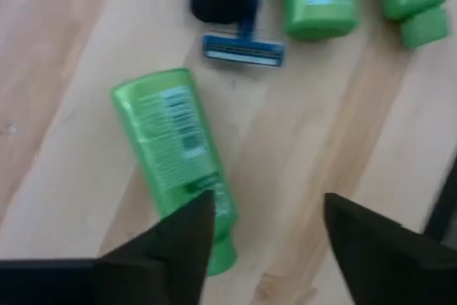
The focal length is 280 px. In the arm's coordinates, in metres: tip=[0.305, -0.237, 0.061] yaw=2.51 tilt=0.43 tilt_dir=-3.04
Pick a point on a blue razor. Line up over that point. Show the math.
Blue razor: at (243, 51)
Going straight down, the gripper lands at: (236, 183)
Error right in the image ≈ 0.000 m
Error up in the image ≈ 0.068 m
Image right, in the arm's axes = (cos(yaw), sin(yaw)) = (cos(2.51), sin(2.51)) = (-0.807, 0.590)
Image up, in the arm's axes = (-sin(yaw), cos(yaw)) = (-0.590, -0.807)
Move = error right * image right + error up * image up = 0.000 * (-0.807, 0.590) + 0.068 * (-0.590, -0.807) = (-0.040, -0.055) m
New position = tip + move = (0.305, -0.237) + (-0.040, -0.055) = (0.265, -0.292) m
Distance to move = sqrt((-0.040)^2 + (-0.055)^2) = 0.068 m
Lined up before the move (within 0.02 m)? 0.068 >= 0.02, so no
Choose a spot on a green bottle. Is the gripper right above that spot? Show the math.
Green bottle: at (171, 140)
Going straight down, the gripper lands at: (236, 183)
Error right in the image ≈ -0.036 m
Error up in the image ≈ 0.024 m
Image right, in the arm's axes = (cos(yaw), sin(yaw)) = (cos(2.51), sin(2.51)) = (-0.807, 0.590)
Image up, in the arm's axes = (-sin(yaw), cos(yaw)) = (-0.590, -0.807)
Move = error right * image right + error up * image up = -0.036 * (-0.807, 0.590) + 0.024 * (-0.590, -0.807) = (0.015, -0.041) m
New position = tip + move = (0.305, -0.237) + (0.015, -0.041) = (0.320, -0.278) m
Distance to move = sqrt(0.015^2 + (-0.041)^2) = 0.044 m
Lined up (within 0.02 m)? 0.044 >= 0.02, so no
